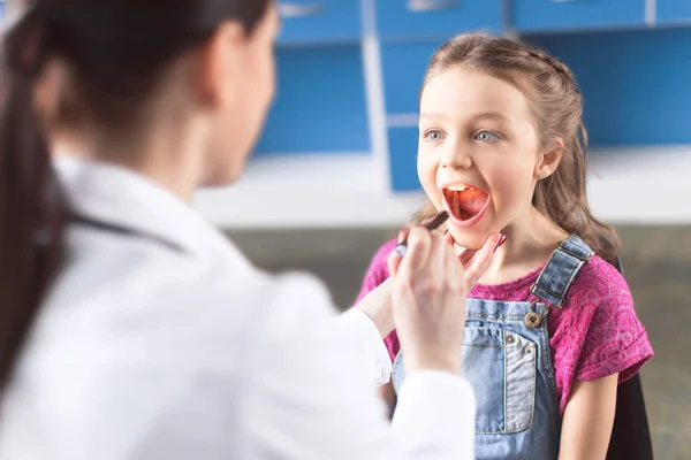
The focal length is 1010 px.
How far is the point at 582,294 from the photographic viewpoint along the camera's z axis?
48.8 inches

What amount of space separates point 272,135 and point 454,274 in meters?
3.03

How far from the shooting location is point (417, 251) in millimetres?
941

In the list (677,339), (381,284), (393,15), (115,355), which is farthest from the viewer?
(393,15)

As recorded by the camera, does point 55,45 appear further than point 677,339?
No

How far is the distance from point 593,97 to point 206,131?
2.98m

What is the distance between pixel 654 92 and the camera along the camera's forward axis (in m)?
3.49

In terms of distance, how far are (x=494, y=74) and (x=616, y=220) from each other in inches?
84.7

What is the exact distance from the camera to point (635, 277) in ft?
9.49

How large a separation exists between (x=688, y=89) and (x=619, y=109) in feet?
0.78

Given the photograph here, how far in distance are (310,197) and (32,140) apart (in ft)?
9.51

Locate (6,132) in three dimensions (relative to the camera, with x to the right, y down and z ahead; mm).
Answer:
(-216, -62, 643)

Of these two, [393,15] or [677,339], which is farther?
[393,15]

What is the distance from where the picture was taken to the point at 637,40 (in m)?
3.46

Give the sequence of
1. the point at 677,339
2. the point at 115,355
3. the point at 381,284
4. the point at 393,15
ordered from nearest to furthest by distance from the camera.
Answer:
the point at 115,355
the point at 381,284
the point at 677,339
the point at 393,15

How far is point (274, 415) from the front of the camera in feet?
2.19

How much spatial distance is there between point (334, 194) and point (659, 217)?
1.09 m

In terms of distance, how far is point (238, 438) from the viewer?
0.66 metres

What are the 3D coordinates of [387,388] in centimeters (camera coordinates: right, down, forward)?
(6, 22, 139)

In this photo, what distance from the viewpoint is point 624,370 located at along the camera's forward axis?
1229 mm

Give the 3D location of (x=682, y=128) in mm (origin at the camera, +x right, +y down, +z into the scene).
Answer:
(1167, -353, 3498)

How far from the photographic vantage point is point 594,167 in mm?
3408

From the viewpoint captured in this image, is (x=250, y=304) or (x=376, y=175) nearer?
(x=250, y=304)
